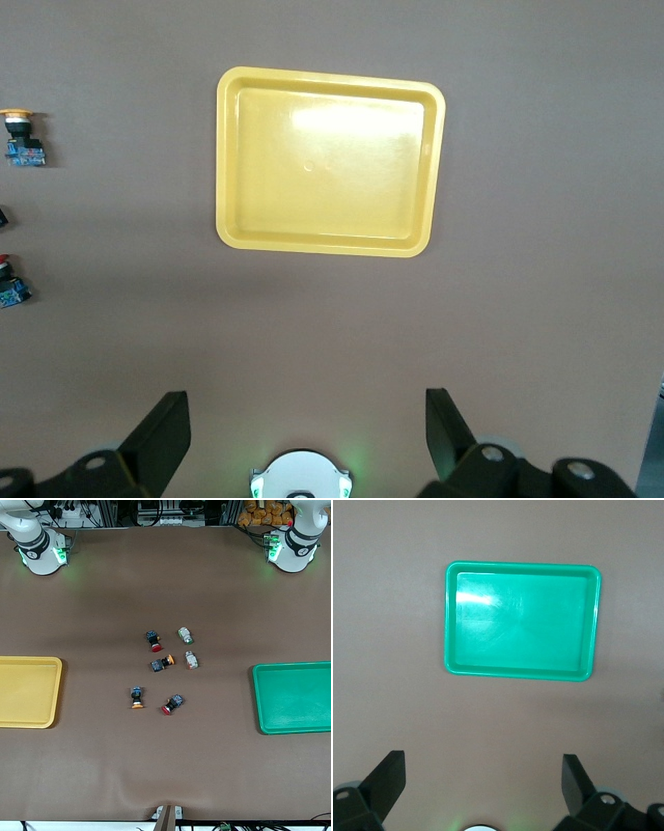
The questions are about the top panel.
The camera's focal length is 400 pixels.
Before I pick it up, is the yellow tray at (329,162) wider than 670 millimetres? (yes/no)
=> no
What's the camera's distance to the yellow tray at (329,162)? Answer in a sentence.
=> The range from the camera to the yellow tray at (329,162) is 624 millimetres.
